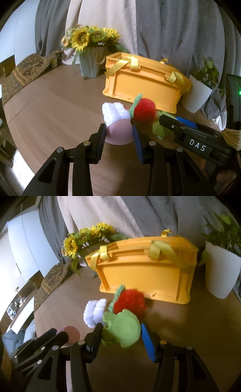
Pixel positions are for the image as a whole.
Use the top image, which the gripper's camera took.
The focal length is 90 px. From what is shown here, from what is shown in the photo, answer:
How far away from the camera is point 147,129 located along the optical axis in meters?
0.244

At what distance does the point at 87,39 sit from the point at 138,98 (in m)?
0.273

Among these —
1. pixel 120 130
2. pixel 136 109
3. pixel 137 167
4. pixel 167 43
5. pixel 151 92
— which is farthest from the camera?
pixel 167 43

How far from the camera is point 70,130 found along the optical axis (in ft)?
0.669

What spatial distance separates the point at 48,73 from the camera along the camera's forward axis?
455 millimetres

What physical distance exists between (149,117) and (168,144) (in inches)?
3.77

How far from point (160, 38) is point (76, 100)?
475 millimetres

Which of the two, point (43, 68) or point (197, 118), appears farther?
point (43, 68)

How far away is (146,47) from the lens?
437 mm

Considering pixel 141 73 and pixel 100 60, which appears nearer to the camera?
pixel 141 73

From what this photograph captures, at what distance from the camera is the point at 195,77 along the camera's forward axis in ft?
0.917

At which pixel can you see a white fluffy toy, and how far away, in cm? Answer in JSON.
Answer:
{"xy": [114, 113], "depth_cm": 21.6}

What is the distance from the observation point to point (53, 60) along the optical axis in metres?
0.497

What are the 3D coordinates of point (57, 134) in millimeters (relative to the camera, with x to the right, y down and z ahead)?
(-156, 79, 187)

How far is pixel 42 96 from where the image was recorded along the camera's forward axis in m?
0.280

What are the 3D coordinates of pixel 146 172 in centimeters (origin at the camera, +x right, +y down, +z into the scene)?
(5.8, 14.7, 15.1)

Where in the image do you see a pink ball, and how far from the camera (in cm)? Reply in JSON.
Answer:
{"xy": [119, 132], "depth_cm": 11.4}

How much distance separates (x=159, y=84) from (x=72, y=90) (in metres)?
0.325

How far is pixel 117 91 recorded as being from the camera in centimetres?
32.0
